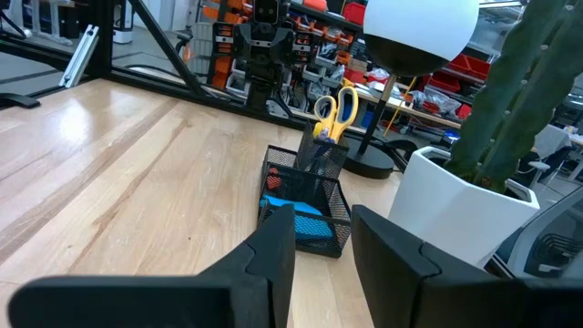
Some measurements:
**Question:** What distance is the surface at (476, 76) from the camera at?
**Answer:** 541.8cm.

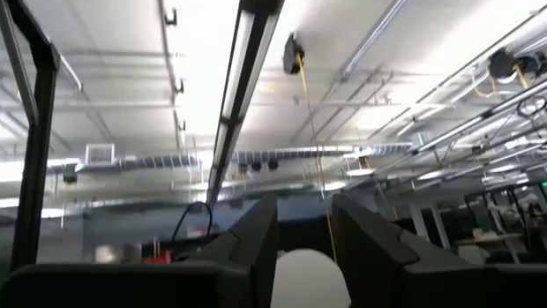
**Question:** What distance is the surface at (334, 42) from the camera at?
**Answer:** 303.5cm.

